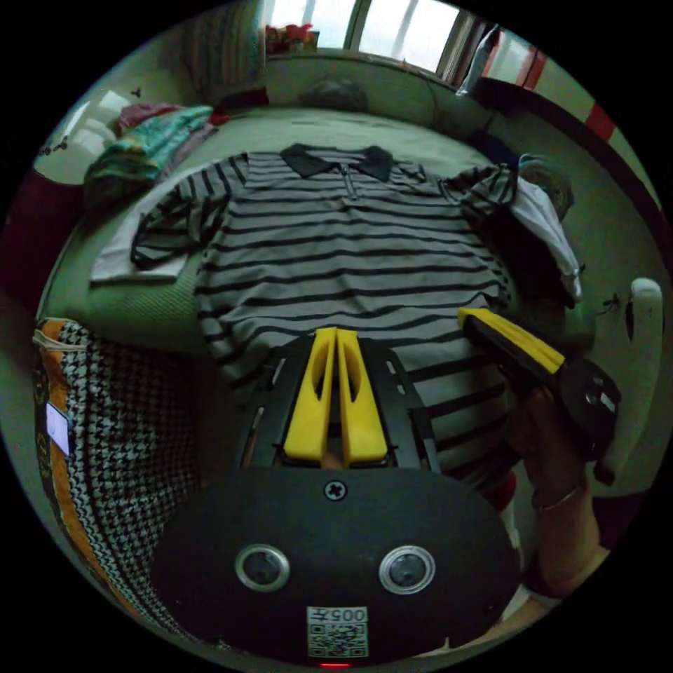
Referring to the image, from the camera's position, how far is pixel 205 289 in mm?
229

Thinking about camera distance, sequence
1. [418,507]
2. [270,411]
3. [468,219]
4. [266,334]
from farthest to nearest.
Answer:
1. [468,219]
2. [266,334]
3. [270,411]
4. [418,507]

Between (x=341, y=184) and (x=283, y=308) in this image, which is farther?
(x=341, y=184)

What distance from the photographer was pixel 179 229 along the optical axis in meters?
0.23

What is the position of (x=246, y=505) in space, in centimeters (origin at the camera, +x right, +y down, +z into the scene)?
(-2.6, 4.6, 4.0)

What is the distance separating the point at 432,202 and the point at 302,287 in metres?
0.34

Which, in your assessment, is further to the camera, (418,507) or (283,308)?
(283,308)

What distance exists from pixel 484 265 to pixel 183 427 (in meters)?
0.86

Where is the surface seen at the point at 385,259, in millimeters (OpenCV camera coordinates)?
(69, -123, 274)

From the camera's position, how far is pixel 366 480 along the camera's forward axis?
48 mm

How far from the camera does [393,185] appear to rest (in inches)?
13.08

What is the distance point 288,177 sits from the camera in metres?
0.30

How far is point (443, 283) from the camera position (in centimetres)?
27.3

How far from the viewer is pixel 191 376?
1.782 ft

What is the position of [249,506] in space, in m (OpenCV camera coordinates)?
(-0.025, 0.047, 0.040)

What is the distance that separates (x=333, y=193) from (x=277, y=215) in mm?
115

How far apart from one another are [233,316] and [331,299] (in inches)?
5.23

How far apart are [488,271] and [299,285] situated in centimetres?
32.9

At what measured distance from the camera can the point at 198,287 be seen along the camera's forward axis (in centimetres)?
22.4

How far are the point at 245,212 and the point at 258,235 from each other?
0.199 feet

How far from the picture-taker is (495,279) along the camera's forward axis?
27.6 centimetres

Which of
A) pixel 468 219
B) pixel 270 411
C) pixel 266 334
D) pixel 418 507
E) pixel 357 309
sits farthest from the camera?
pixel 468 219
